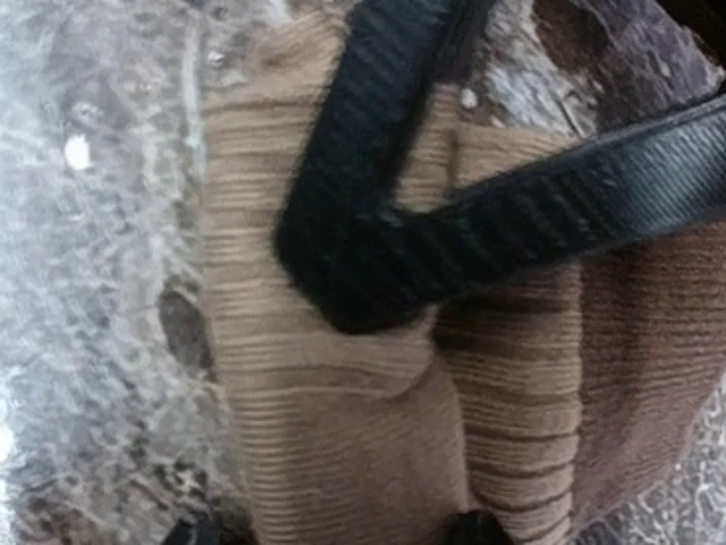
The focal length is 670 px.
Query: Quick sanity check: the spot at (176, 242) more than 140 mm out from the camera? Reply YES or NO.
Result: NO.
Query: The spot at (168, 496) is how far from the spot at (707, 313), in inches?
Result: 3.8 in.
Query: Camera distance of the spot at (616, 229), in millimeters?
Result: 63 mm.
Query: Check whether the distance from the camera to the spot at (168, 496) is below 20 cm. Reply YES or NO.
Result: YES.
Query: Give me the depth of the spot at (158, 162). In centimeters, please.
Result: 9.7 cm.
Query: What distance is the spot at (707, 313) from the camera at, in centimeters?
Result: 11.1 cm.
